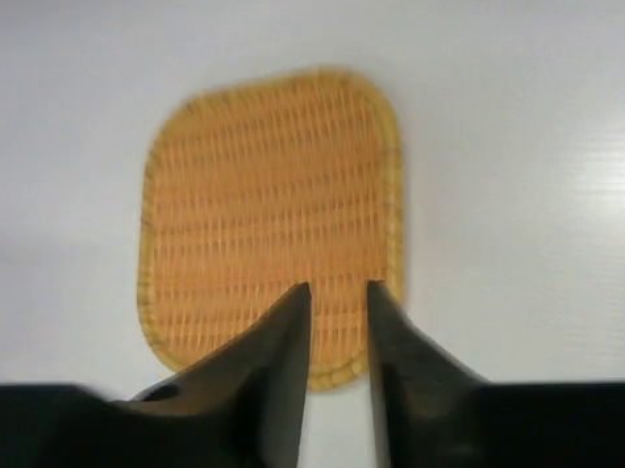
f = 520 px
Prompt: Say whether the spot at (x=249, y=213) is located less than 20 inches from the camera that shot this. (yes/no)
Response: Yes

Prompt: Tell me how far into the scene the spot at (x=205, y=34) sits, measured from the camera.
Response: 16.0 inches

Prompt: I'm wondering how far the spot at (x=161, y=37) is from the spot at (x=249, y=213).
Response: 7.3 inches

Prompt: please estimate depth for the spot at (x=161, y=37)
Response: 16.9 inches

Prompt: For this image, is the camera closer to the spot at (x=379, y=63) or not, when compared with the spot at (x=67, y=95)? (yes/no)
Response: Yes

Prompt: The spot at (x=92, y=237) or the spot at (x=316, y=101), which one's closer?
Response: The spot at (x=316, y=101)

